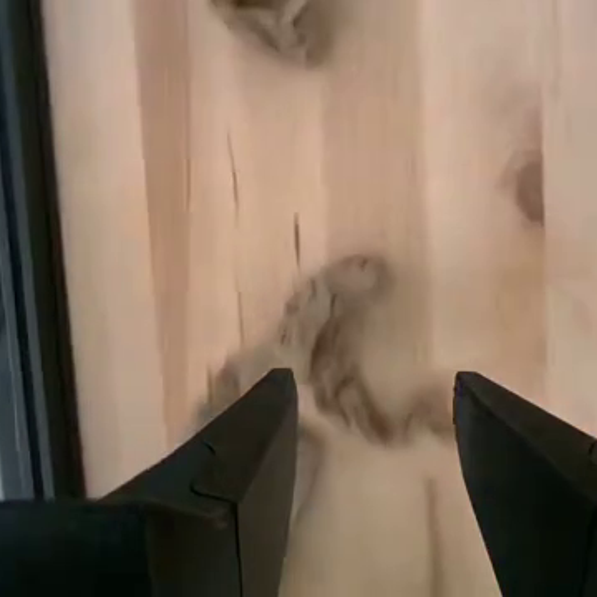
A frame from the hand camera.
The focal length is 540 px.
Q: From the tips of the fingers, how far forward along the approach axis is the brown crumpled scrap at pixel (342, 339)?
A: I'd say 4.6 inches.
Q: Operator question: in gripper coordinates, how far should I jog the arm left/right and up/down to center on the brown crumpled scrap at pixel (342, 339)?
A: Shift 0.3 inches to the left and 1.5 inches down.
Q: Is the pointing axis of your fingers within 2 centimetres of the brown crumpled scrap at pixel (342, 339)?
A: Nope.
